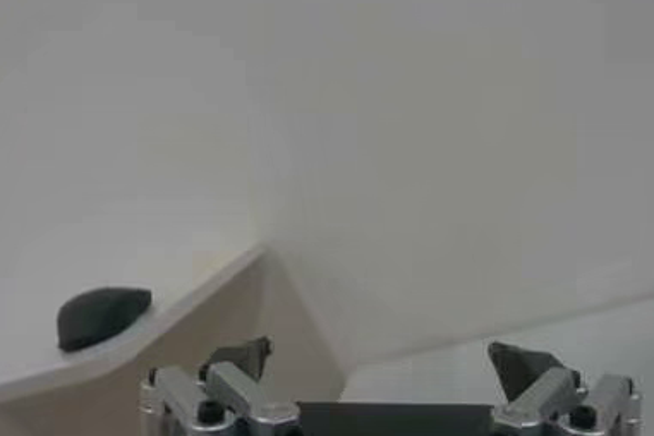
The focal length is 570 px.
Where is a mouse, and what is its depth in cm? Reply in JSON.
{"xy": [95, 314], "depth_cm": 48.5}
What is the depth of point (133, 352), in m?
0.470
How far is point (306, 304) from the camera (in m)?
0.765
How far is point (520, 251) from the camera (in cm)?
69.6
